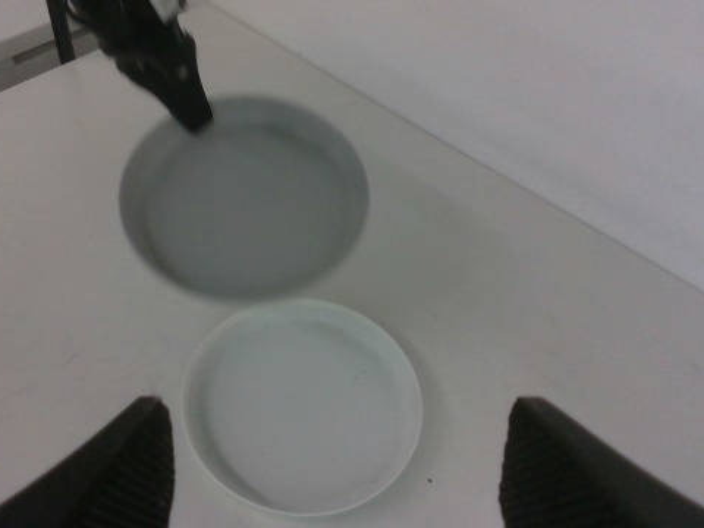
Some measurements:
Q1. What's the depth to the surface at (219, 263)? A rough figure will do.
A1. 0.47 metres.

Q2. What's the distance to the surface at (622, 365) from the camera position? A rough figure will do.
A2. 0.59 metres.

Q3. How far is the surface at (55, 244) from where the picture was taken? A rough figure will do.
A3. 0.61 metres.

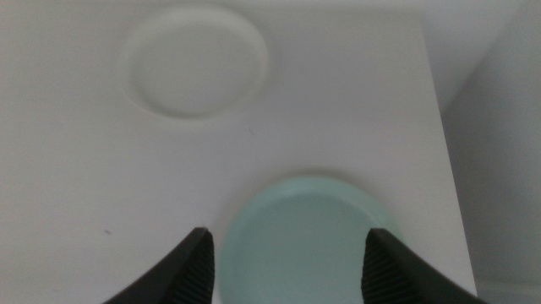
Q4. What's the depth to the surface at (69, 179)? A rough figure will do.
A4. 0.41 metres.

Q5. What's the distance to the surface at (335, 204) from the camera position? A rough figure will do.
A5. 0.40 metres.

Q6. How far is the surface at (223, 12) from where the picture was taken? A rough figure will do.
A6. 0.52 metres.

